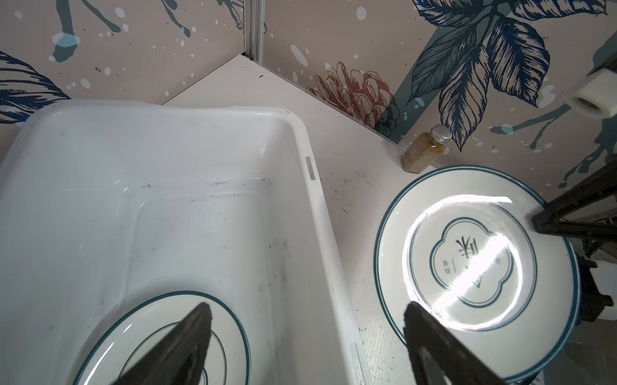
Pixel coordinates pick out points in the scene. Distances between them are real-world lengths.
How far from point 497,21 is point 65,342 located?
760mm

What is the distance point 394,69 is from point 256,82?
0.343 meters

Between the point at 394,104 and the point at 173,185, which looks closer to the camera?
the point at 173,185

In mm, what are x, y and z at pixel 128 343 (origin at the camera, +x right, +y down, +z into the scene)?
(-212, 173, 257)

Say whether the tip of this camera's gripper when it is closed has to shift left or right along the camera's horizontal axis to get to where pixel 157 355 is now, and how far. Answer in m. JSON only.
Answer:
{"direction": "left", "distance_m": 0.045}

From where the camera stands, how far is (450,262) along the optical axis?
208 millimetres

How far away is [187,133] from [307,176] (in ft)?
0.611

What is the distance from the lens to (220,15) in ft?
1.689

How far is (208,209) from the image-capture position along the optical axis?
378 millimetres

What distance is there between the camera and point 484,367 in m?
0.061

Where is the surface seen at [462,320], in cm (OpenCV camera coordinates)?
(14.2, 11.3, 19.7)

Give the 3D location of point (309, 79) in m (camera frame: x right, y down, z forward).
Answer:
(0.006, -0.300, 0.644)

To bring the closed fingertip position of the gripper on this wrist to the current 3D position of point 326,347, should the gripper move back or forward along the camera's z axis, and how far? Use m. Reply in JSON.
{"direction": "forward", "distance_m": 0.134}

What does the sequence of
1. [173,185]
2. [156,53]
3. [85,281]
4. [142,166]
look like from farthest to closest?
[156,53]
[173,185]
[142,166]
[85,281]

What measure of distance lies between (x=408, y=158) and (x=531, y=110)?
0.242 m

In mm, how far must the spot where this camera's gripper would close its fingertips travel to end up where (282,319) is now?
268

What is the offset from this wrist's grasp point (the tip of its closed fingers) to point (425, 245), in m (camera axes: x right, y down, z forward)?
(0.115, 0.001, 0.116)

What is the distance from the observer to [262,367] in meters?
0.293

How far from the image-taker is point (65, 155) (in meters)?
0.257

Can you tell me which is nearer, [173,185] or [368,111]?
[173,185]

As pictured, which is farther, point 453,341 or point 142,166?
point 142,166

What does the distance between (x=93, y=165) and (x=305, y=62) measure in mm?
524

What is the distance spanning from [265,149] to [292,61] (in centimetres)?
38.4

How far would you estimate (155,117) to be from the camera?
0.930 feet

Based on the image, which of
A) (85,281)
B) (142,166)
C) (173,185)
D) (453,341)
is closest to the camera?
(453,341)

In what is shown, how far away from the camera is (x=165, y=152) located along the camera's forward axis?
333 mm

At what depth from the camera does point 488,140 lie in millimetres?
521
